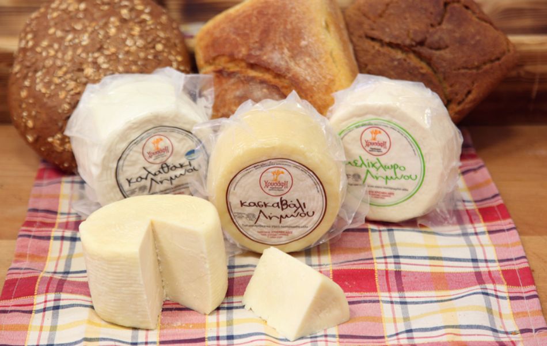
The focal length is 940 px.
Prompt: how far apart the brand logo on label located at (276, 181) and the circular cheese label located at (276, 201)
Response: approximately 0.022 m

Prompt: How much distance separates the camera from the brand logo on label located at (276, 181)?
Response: approximately 0.867 m

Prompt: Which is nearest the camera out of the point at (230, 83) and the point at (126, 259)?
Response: the point at (126, 259)

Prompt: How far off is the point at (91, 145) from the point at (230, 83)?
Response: approximately 0.168 m

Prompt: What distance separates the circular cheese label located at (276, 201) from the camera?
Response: approximately 0.878 m

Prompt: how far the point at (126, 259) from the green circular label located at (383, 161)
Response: approximately 0.279 m

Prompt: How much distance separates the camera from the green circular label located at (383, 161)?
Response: approximately 0.918 m

